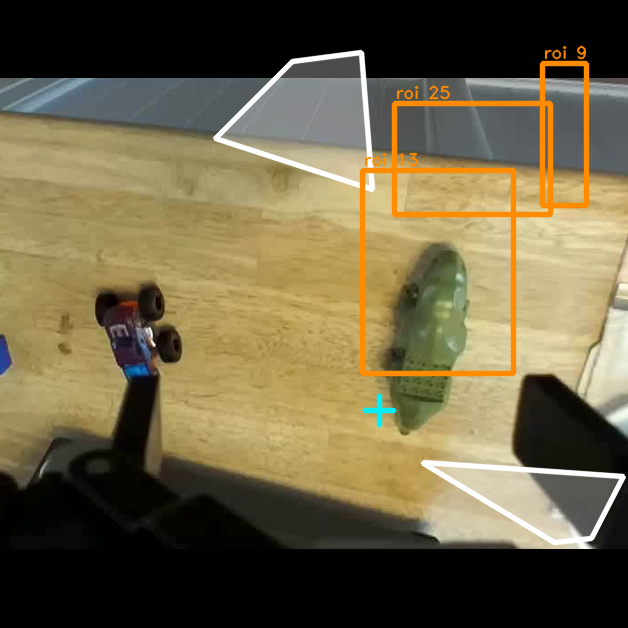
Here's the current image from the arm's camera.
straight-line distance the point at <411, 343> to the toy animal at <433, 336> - 0.019m
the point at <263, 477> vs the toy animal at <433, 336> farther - The point at <263, 477>
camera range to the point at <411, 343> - 0.457m
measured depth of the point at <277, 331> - 0.532m
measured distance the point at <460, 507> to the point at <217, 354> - 0.251m
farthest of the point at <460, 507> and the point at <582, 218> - The point at <460, 507>
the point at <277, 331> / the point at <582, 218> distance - 0.227m
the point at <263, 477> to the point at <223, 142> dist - 0.320m
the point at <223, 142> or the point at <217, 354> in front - The point at <223, 142>
